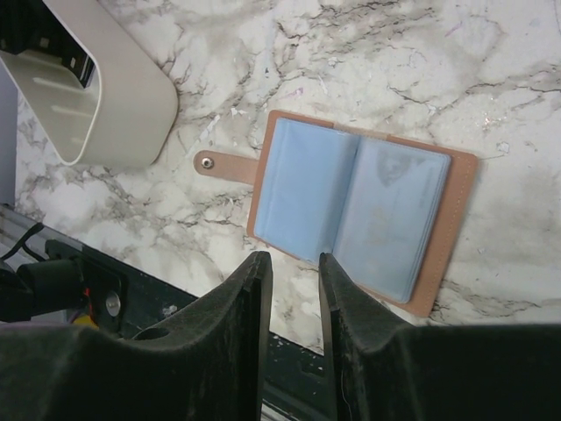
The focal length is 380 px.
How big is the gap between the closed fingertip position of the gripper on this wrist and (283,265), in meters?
0.156

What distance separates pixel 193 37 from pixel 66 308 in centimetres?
35.3

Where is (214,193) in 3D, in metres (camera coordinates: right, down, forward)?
(-0.059, -0.015, 0.350)

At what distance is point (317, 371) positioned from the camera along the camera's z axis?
287 millimetres

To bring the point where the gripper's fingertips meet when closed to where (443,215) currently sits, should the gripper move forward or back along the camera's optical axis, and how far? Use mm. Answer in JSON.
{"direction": "forward", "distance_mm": 69}

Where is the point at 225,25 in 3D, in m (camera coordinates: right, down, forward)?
(-0.047, -0.160, 0.333)

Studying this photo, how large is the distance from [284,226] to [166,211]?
0.523ft

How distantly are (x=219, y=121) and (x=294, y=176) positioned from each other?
10.4 cm

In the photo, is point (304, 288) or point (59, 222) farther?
point (59, 222)

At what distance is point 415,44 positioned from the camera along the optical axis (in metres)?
0.231

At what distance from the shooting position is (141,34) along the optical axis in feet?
1.345

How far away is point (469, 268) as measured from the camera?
0.709 ft

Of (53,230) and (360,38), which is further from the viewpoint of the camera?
(53,230)

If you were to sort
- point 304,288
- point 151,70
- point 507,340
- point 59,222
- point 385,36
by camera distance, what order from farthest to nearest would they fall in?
point 59,222 > point 151,70 > point 304,288 > point 385,36 > point 507,340

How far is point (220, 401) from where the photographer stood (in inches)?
2.67

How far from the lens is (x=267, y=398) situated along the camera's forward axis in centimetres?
31.8

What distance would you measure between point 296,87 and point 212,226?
0.146m

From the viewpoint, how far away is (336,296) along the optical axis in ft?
0.313

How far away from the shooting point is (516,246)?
20.0cm

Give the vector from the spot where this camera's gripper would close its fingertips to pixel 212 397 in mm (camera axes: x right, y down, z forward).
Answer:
(-17, 11, -86)

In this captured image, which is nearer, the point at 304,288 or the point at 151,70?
the point at 304,288

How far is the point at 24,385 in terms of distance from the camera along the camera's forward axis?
32 mm

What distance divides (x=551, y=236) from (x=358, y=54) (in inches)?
6.46

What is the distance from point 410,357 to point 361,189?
8.72 inches

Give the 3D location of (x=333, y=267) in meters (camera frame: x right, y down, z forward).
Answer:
(0.017, 0.018, 0.120)

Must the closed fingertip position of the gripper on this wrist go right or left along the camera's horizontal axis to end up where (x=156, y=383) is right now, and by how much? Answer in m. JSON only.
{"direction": "left", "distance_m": 0.021}

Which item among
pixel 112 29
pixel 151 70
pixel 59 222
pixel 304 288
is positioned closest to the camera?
pixel 304 288
